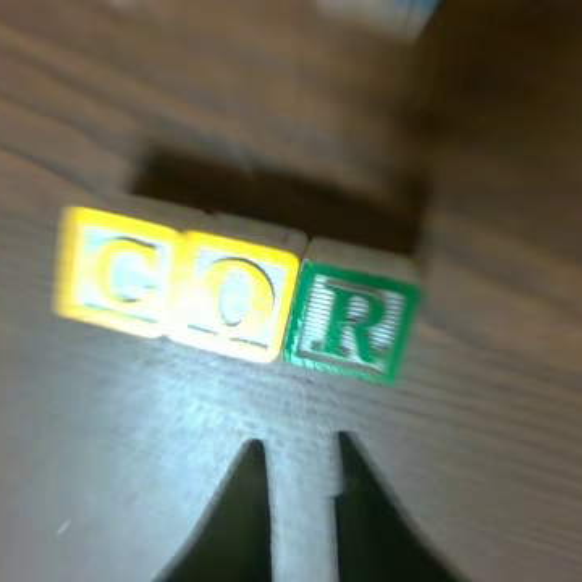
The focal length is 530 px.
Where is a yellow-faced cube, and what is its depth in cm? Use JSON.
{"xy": [235, 274], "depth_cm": 13.2}
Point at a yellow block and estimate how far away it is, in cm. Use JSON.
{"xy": [120, 249], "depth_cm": 13.4}
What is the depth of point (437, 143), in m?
0.15
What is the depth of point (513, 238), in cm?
15.1
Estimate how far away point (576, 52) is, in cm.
13.7
